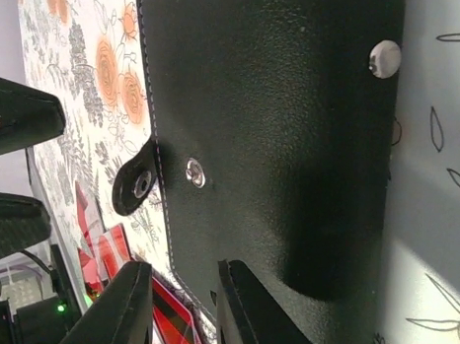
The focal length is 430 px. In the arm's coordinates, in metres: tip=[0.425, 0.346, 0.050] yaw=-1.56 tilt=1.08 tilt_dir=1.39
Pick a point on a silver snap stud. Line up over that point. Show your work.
Silver snap stud: at (384, 58)
Spot straight below the gripper: (260, 259)
Offset right in the picture ≈ 0.024 m
Offset up in the picture ≈ 0.050 m
Picture right, in the arm's axes = (cos(yaw), sin(yaw)) = (cos(-1.56), sin(-1.56)) = (0.011, -1.000)
Picture up, in the arm's axes = (-sin(yaw), cos(yaw)) = (1.000, 0.011)
Move = offset right × picture right + offset up × picture up = 0.024 × (0.011, -1.000) + 0.050 × (1.000, 0.011) = (0.050, -0.023) m
New position = tip + move = (0.425, 0.346) + (0.050, -0.023) = (0.475, 0.323) m
Distance to move = √(0.050² + (-0.023)²) = 0.055 m
Lined up already (within 0.02 m)? 0.055 ≥ 0.02, so no
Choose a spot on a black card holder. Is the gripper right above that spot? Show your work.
Black card holder: at (270, 103)
Spot straight below the gripper: (260, 259)
Offset right in the picture ≈ 0.005 m
Offset up in the picture ≈ 0.040 m
Picture right, in the arm's axes = (cos(yaw), sin(yaw)) = (cos(-1.56), sin(-1.56)) = (0.011, -1.000)
Picture up, in the arm's axes = (-sin(yaw), cos(yaw)) = (1.000, 0.011)
Move = offset right × picture right + offset up × picture up = 0.005 × (0.011, -1.000) + 0.040 × (1.000, 0.011) = (0.040, -0.005) m
New position = tip + move = (0.425, 0.346) + (0.040, -0.005) = (0.465, 0.341) m
Distance to move = √(0.040² + (-0.005)²) = 0.040 m
Lined up (within 0.02 m)? 0.040 ≥ 0.02, so no
